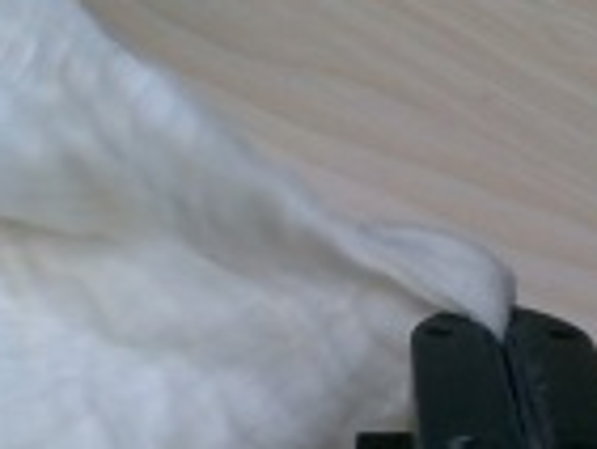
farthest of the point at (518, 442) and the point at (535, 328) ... The point at (535, 328)
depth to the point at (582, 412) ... 0.079 meters
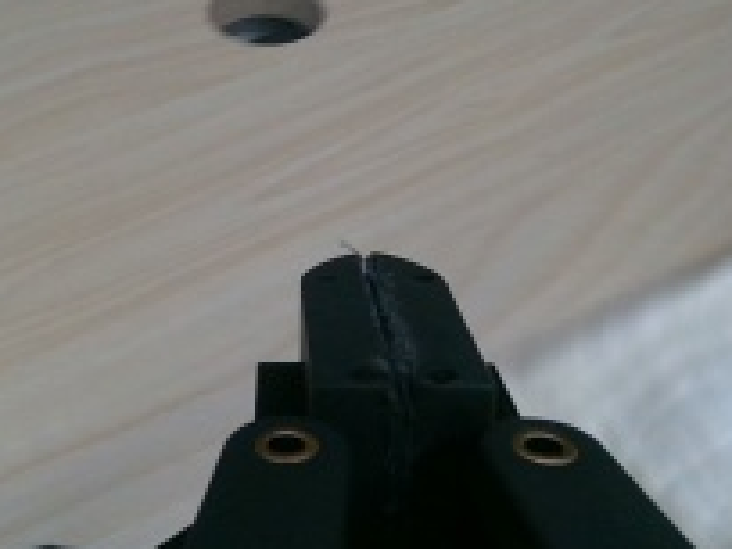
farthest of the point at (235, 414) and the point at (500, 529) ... The point at (235, 414)
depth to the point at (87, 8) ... 0.316 meters
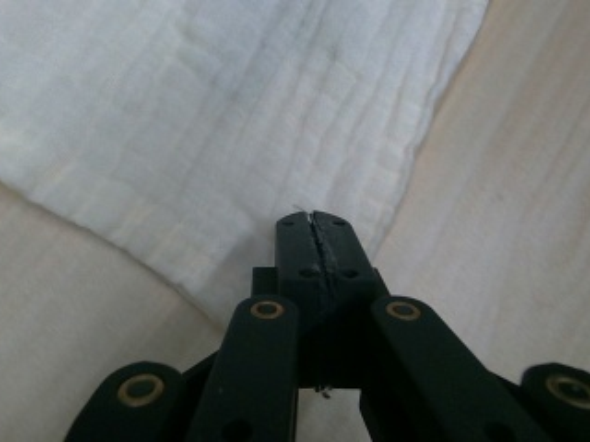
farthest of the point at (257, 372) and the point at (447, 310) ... The point at (447, 310)
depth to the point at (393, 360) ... 0.063 meters
